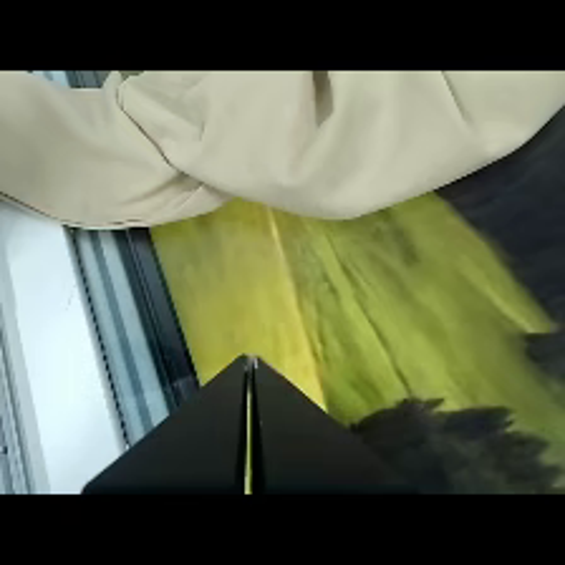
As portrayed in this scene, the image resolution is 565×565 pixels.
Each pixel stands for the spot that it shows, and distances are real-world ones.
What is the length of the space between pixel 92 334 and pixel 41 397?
0.067m

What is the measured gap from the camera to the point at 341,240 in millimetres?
462

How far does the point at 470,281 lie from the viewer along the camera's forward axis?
41.2cm

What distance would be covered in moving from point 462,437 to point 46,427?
32.1cm

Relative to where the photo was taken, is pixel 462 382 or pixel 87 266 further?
pixel 87 266

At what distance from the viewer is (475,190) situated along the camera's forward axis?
0.435 m

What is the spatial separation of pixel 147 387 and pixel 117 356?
0.042 meters

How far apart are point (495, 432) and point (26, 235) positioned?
0.441 m

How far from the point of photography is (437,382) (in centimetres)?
39.5

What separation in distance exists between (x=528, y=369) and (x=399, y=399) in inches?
3.31

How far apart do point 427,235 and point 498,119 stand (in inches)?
3.71

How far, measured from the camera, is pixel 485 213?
1.399 feet

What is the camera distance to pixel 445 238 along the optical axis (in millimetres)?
430

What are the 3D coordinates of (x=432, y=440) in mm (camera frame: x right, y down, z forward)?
(124, 84, 383)

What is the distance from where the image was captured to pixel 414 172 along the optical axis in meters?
0.420

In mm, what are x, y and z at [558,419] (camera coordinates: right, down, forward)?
(195, 67, 362)

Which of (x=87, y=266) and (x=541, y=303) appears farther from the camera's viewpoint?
(x=87, y=266)

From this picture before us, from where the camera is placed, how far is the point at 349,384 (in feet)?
1.363

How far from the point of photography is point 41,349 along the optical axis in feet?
1.659

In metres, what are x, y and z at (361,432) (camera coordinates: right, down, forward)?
(0.081, 0.083, 0.399)
